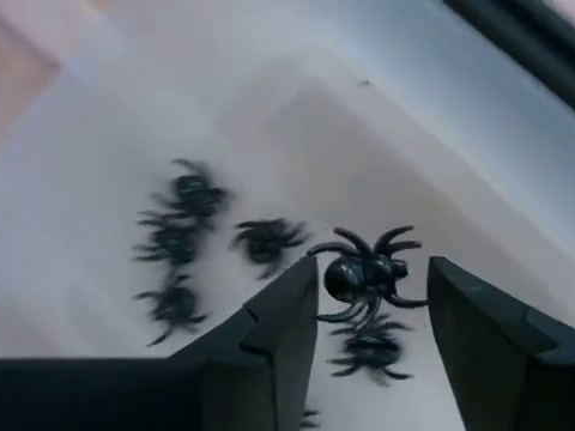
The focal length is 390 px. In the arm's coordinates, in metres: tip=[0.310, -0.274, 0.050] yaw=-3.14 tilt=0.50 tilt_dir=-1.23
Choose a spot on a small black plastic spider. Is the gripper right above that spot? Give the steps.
Small black plastic spider: at (175, 299)
Spot straight below the gripper: (380, 278)
Offset right in the image ≈ -0.092 m
Offset up in the image ≈ -0.014 m
Image right, in the arm's axes = (cos(yaw), sin(yaw)) = (cos(-3.14), sin(-3.14)) = (-1.000, -0.002)
Image up, in the arm's axes = (-sin(yaw), cos(yaw)) = (0.002, -1.000)
Move = offset right × image right + offset up × image up = -0.092 × (-1.000, -0.002) + (-0.014) × (0.002, -1.000) = (0.092, 0.014) m
New position = tip + move = (0.310, -0.274) + (0.092, 0.014) = (0.402, -0.260) m
Length of the move = √(0.092² + 0.014²) = 0.093 m
Lined up (within 0.02 m)? 0.093 ≥ 0.02, so no
